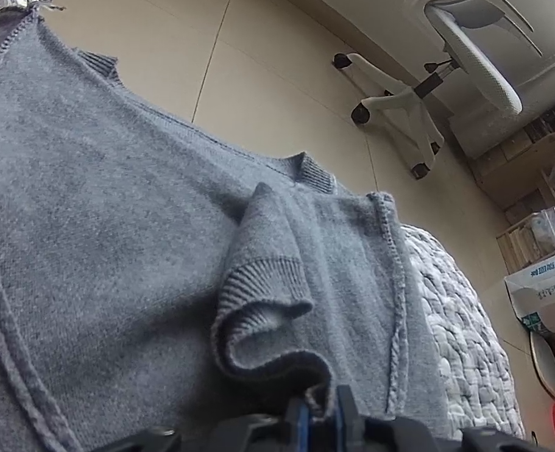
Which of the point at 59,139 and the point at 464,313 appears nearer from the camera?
the point at 59,139

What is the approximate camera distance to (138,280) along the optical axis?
162mm

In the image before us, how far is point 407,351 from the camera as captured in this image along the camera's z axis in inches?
9.70

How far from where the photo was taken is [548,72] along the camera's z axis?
1.84 meters

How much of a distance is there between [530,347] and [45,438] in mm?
1815

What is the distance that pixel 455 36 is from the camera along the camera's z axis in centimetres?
135.8

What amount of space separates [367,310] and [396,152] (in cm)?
147.6

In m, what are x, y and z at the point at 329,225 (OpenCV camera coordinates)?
(0.032, 0.000, 0.278)

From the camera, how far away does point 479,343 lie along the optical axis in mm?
339

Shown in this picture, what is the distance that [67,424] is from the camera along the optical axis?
0.12 metres

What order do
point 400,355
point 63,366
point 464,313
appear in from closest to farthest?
1. point 63,366
2. point 400,355
3. point 464,313

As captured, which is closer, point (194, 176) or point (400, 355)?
point (194, 176)

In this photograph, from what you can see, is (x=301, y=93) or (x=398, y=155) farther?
(x=398, y=155)

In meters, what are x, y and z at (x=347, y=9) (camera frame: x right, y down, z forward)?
(0.296, -1.001, 1.910)

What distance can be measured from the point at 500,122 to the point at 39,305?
2.27 meters

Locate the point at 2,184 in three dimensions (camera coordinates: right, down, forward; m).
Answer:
(-0.101, -0.018, 0.145)

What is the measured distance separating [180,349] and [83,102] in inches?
5.04

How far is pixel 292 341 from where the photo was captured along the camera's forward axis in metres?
0.19

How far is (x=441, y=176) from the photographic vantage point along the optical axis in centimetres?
183.3

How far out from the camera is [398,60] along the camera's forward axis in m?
2.08

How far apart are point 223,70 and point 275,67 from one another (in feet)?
0.86

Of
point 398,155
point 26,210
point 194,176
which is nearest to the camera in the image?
point 26,210

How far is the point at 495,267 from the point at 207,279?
180.5 centimetres
